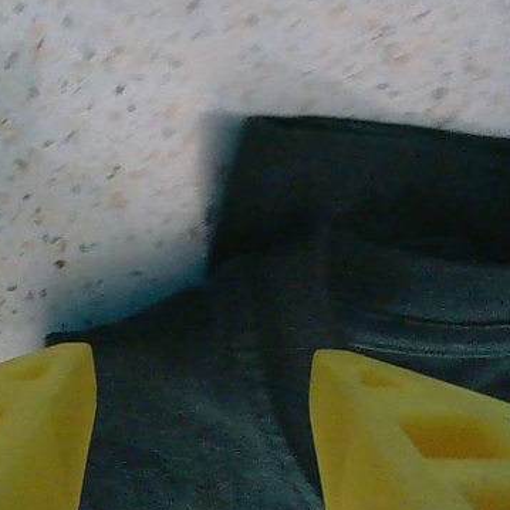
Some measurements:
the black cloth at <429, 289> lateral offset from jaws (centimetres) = right: 5.8
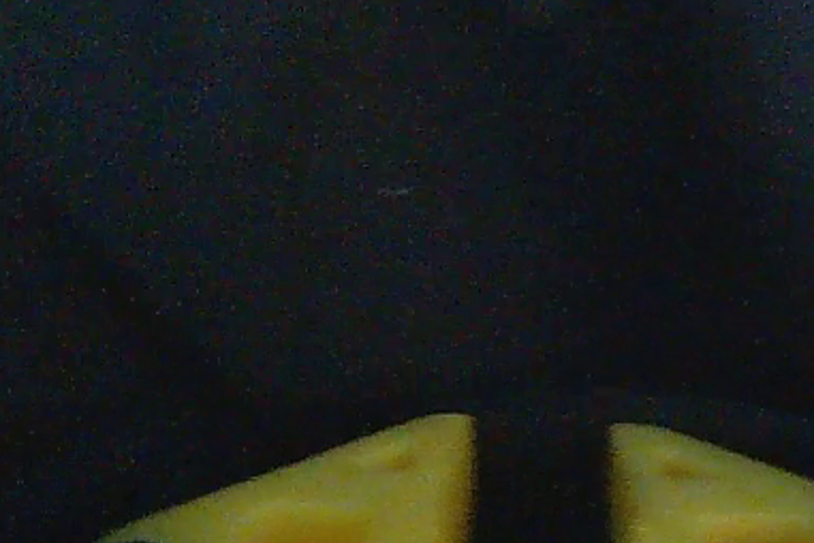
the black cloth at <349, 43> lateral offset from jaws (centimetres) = left: 2.4
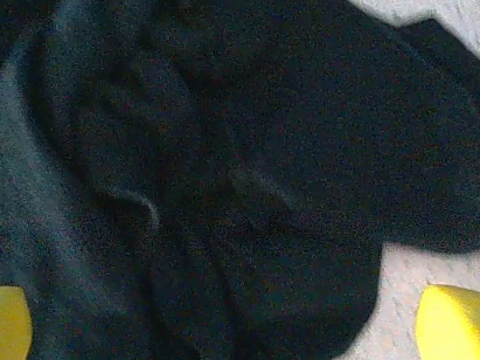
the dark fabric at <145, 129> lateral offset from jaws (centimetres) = left: 2.8
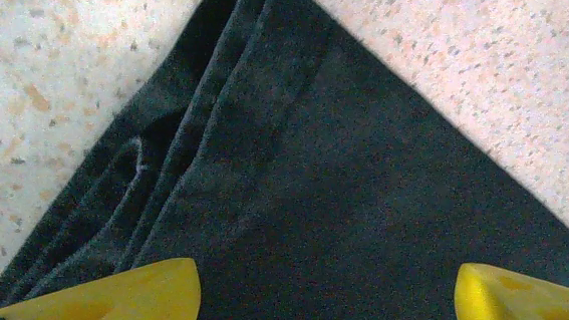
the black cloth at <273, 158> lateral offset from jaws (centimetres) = left: 1.9
